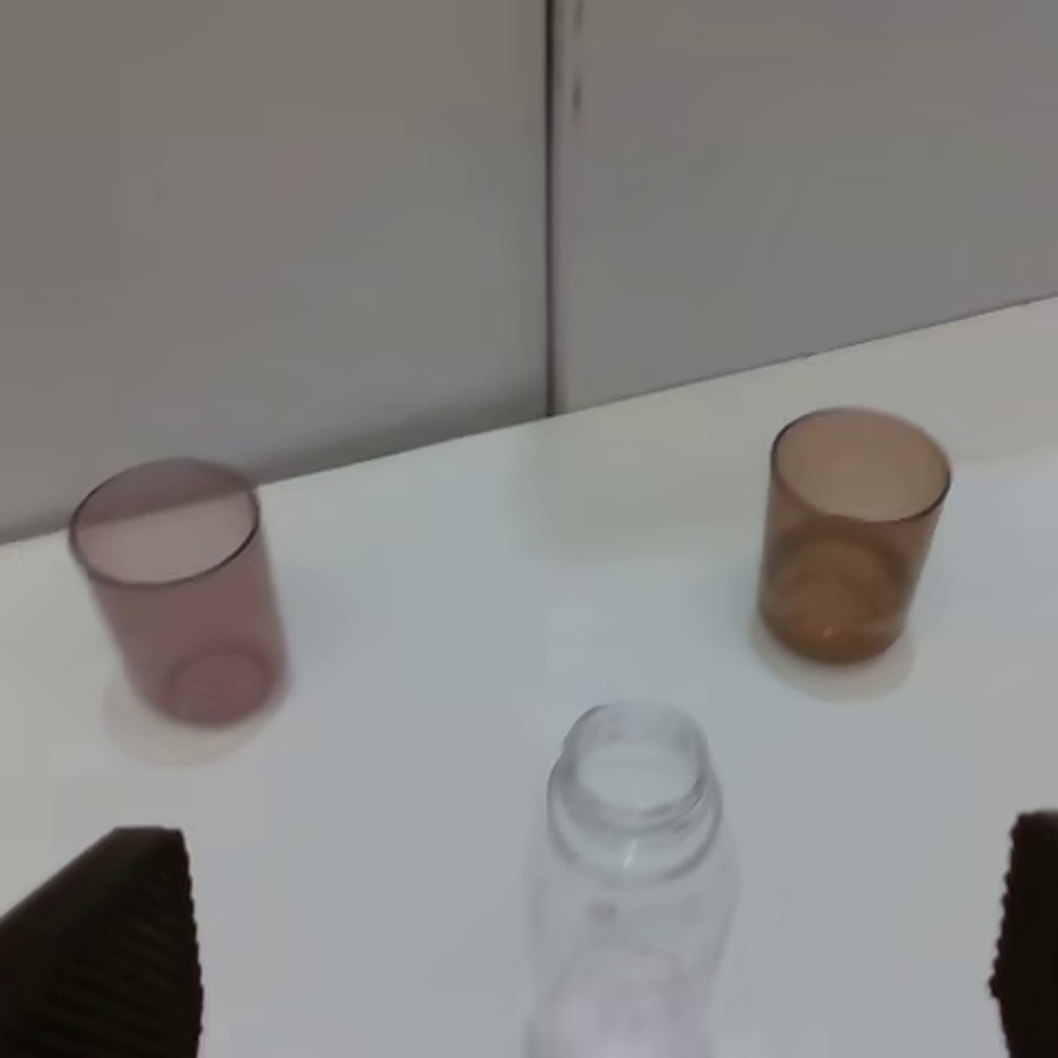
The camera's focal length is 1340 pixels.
**Question:** Looking at this photo, what's the depth of the bottle? Round it. Answer in a sentence.
**Answer:** That's 0.47 metres.

**Question:** Planning a pinch grasp on the mauve-brown cup: how wide is it? Round it. Answer in a sentence.
**Answer:** That'd be about 0.06 metres.

**Question:** distance camera the mauve-brown cup
Round it. Tell me briefly.
**Answer:** About 0.47 metres.

**Question:** Please estimate the real-world length of the mauve-brown cup, taking its longest visible dimension. Round it. Tell me briefly.
**Answer:** Looks like 0.10 metres.

